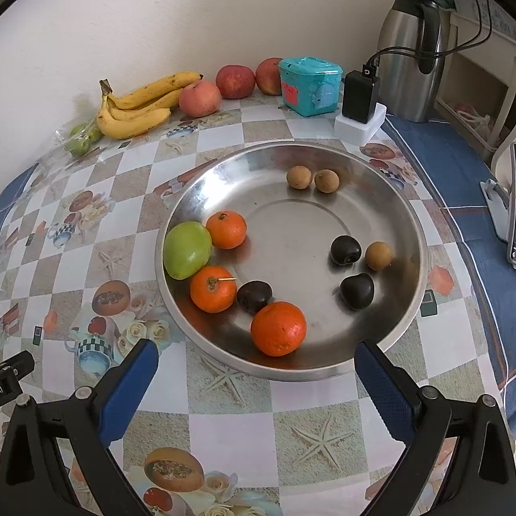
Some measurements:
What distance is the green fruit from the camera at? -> Somewhere near 17.8 cm.
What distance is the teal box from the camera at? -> Somewhere near 26.3 cm.
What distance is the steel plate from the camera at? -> Somewhere near 19.8 cm.
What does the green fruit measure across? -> It's about 3.9 cm across.
